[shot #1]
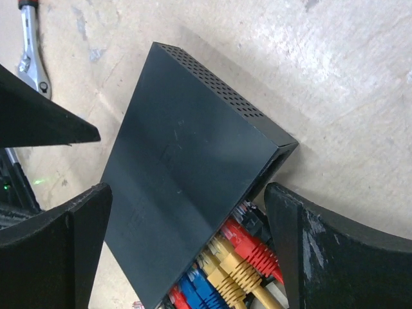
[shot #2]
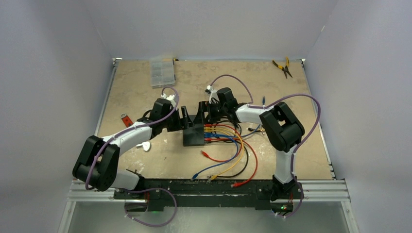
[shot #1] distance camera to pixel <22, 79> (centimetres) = 32.5
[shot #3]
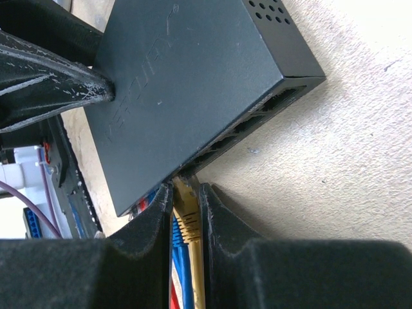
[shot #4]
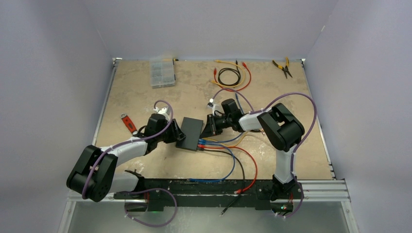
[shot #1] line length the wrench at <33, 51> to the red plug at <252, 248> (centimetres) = 32.3
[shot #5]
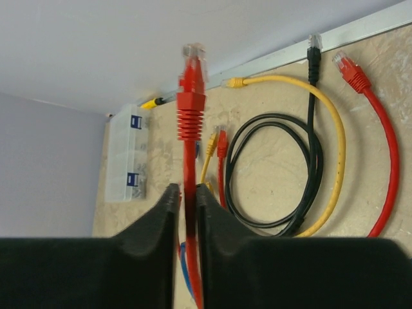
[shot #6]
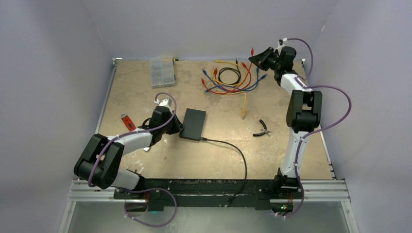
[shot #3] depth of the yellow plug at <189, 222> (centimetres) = 14.2
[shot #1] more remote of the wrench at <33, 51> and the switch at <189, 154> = wrench
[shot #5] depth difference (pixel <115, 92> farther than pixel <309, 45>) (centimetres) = 35.5
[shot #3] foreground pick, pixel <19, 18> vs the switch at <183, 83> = switch at <183, 83>
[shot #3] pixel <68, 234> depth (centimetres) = 43.2
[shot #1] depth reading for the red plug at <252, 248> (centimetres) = 14.7
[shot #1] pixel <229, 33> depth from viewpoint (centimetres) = 16.0
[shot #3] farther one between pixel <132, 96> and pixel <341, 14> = pixel <132, 96>
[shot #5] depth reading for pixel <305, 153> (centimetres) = 27.5
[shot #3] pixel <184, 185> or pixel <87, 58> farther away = pixel <87, 58>
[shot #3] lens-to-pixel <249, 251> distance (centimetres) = 3.8
